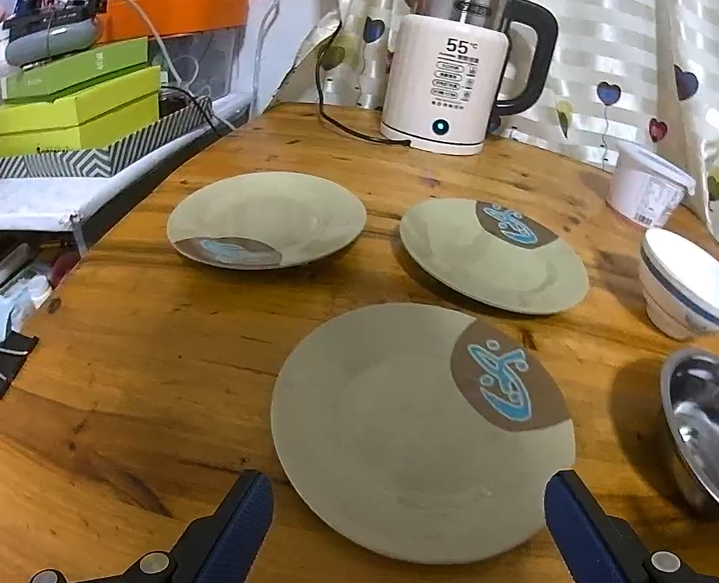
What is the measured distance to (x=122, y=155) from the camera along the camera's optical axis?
1.358 feet

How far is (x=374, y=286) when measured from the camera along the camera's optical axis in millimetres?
281

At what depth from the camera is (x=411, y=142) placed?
51.8cm

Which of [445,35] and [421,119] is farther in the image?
[421,119]

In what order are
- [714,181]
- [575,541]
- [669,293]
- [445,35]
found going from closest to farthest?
[575,541] < [669,293] < [445,35] < [714,181]

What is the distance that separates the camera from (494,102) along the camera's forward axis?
509 mm

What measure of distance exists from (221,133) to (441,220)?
440mm

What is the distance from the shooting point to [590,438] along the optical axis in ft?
0.645

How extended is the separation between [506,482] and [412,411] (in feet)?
0.191

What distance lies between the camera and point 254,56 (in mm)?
691

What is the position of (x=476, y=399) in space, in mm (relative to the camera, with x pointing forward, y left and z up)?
(208, -61, -56)

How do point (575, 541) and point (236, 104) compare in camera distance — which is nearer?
point (575, 541)

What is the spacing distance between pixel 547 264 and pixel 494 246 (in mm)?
46

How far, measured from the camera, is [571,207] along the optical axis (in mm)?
445

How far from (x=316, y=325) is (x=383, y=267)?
0.250 ft

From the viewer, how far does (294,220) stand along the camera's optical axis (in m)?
0.322

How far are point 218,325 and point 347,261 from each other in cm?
10.4

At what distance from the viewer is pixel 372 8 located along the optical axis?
0.563m

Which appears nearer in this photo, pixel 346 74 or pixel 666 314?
pixel 666 314

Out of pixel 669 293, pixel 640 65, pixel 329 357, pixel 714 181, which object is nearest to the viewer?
pixel 329 357

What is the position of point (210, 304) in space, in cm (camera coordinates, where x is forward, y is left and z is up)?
(25.4, 9.4, -0.6)

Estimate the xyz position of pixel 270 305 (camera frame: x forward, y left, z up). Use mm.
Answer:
(257, 55, -8)

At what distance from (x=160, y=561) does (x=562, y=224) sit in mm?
442
